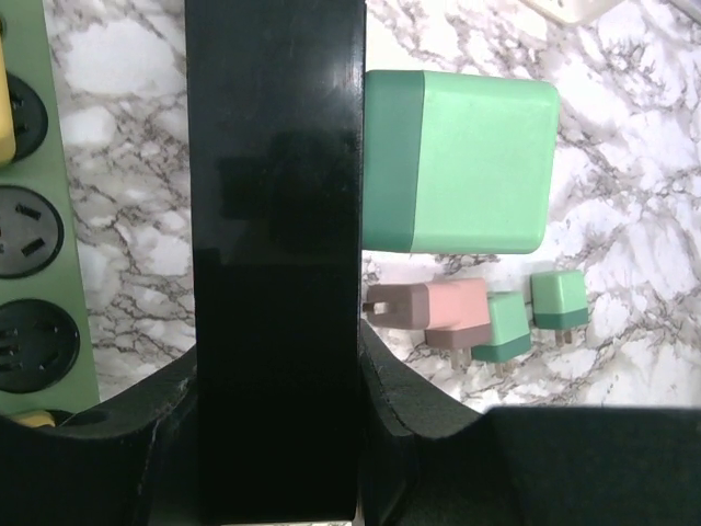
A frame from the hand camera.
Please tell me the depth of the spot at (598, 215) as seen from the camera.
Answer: The distance between the lens and the spot at (598, 215) is 474 millimetres.
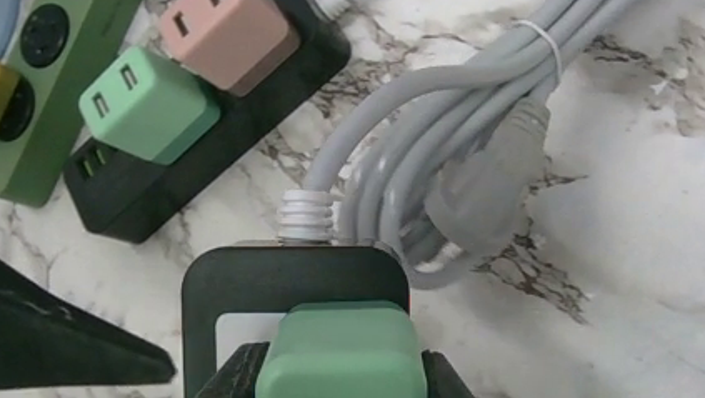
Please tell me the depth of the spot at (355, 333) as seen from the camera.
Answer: The distance between the lens and the spot at (355, 333) is 123 millimetres.
